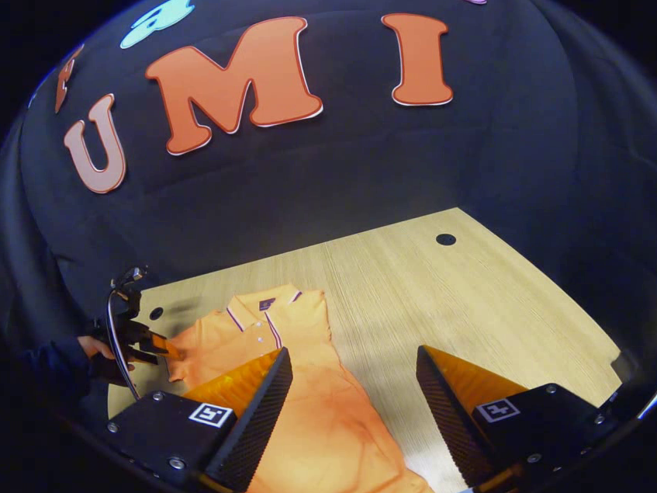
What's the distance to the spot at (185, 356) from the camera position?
41.8 cm
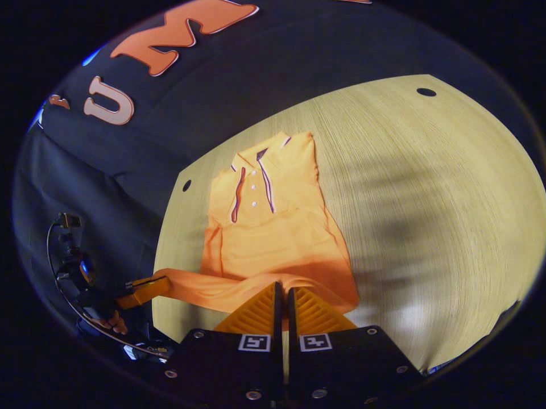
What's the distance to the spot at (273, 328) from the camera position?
8.0 cm
